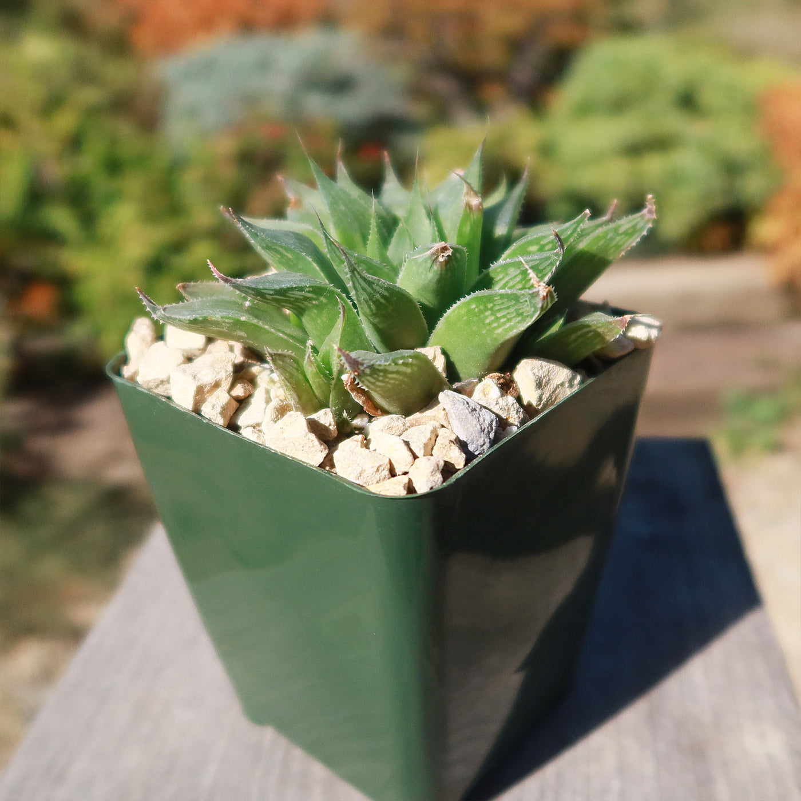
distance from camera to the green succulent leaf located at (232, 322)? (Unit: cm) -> ~16.8 centimeters
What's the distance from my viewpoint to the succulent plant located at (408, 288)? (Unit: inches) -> ~6.6 inches
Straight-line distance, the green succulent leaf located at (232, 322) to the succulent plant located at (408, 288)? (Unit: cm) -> ~2.7 centimeters
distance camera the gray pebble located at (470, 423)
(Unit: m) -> ~0.158 meters
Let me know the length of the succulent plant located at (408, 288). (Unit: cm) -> ~7.7 centimeters
